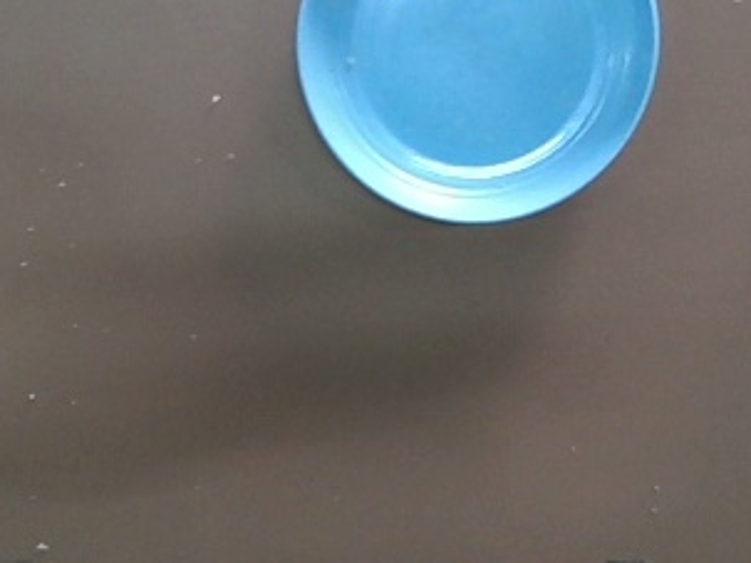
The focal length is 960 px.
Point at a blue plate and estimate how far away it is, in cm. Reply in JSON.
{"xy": [479, 11], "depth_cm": 53.8}
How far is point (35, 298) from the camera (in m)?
0.570
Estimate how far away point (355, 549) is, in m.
0.610
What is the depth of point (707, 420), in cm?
60.0
